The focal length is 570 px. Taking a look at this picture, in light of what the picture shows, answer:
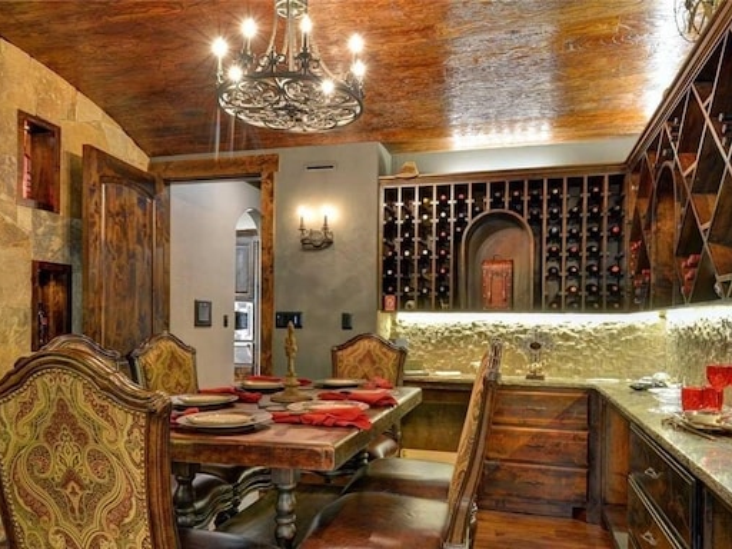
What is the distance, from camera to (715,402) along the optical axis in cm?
214

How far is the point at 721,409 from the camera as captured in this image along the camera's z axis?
2142 mm

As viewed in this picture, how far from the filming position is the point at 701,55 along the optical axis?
2290 mm

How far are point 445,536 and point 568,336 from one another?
2.73 metres

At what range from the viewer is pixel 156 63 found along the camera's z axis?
3.51 metres

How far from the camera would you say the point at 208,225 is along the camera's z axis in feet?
18.5

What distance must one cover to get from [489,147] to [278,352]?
234cm

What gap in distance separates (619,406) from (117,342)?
3.10m

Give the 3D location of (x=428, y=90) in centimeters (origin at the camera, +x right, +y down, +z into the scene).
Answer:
(40, -120, 371)

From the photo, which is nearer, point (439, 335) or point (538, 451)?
point (538, 451)

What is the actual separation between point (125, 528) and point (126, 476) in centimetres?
15

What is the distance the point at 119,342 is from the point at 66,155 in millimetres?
1307

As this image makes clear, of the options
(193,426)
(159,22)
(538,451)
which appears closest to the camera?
(193,426)

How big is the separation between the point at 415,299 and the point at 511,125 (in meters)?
1.46

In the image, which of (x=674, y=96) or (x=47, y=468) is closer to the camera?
(x=47, y=468)

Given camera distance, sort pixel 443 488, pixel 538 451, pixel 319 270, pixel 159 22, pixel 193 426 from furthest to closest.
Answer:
pixel 319 270 → pixel 538 451 → pixel 159 22 → pixel 443 488 → pixel 193 426

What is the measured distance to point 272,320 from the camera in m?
4.51

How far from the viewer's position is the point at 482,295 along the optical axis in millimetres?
4370

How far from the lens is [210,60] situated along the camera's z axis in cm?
347

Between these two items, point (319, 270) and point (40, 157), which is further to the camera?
point (319, 270)

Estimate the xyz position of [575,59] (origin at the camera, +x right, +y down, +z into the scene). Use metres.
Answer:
(1.20, -1.24, 3.29)

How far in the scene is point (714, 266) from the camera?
2256 mm

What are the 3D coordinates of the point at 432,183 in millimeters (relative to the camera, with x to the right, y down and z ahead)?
(508, -695, 4364)
